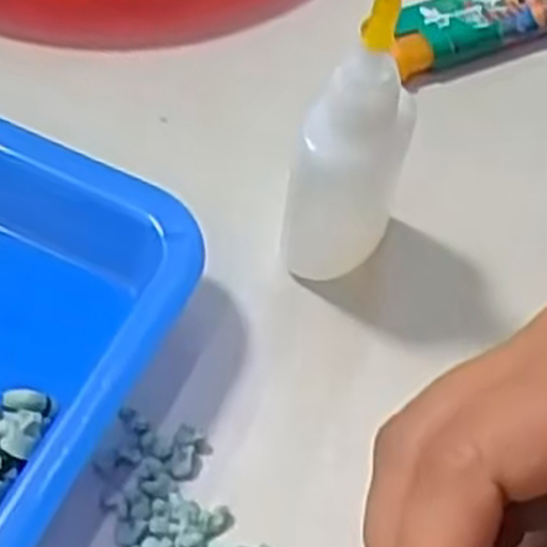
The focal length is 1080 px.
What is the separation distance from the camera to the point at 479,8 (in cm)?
32.8

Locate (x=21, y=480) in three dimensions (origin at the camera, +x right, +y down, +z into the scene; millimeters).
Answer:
(-54, 44, 232)

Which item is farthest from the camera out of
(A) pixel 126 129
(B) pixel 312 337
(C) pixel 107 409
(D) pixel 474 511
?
(A) pixel 126 129

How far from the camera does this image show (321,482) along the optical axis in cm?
25.6

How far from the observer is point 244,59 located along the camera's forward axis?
325mm

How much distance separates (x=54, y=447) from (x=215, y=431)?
40 millimetres

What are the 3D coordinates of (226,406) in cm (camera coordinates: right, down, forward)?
(-1.1, 3.2, 26.3)

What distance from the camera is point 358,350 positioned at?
274 mm

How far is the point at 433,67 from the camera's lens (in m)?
0.32

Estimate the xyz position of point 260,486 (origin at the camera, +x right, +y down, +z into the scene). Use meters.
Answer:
(-0.003, 0.049, 0.253)

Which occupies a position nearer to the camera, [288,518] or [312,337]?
[288,518]

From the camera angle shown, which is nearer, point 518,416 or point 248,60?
point 518,416

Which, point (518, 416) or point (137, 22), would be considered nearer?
point (518, 416)

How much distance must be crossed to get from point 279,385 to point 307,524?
0.04 m

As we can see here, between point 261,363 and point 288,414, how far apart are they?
15 millimetres

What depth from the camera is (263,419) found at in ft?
0.86

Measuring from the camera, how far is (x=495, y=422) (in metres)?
0.19

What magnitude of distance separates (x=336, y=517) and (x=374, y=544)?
5.0cm

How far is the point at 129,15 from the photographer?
0.31m

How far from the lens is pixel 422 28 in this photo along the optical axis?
1.058 feet

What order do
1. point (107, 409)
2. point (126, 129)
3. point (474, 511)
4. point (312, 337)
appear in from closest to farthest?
point (474, 511)
point (107, 409)
point (312, 337)
point (126, 129)

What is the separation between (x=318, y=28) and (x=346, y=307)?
0.10 metres

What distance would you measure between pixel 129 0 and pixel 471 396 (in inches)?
6.63
